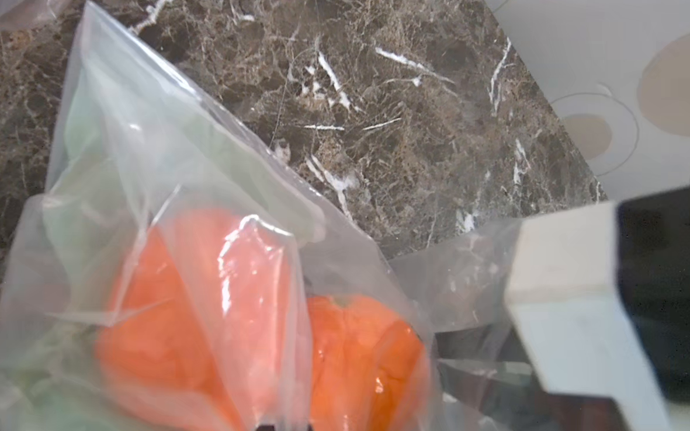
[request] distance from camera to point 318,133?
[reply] 247 mm.
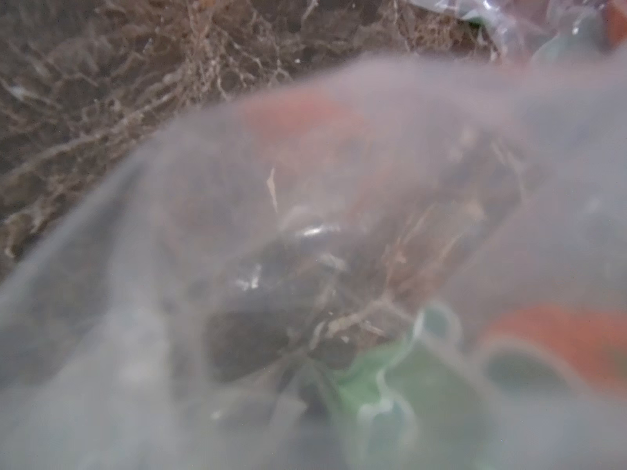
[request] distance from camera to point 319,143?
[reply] 110 mm.
